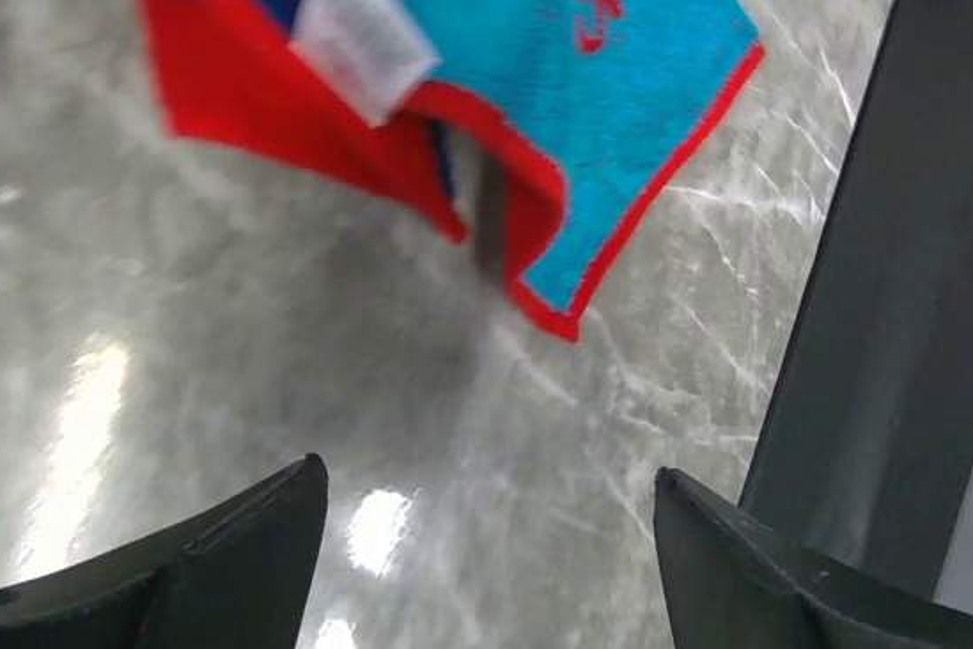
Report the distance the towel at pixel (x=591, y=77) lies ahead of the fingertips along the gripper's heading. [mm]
129 mm
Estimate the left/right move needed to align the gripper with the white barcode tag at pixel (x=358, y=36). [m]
left 0.032 m
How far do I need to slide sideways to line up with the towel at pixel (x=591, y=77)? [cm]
right 2.7 cm
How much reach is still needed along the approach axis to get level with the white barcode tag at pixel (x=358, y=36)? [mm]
86 mm
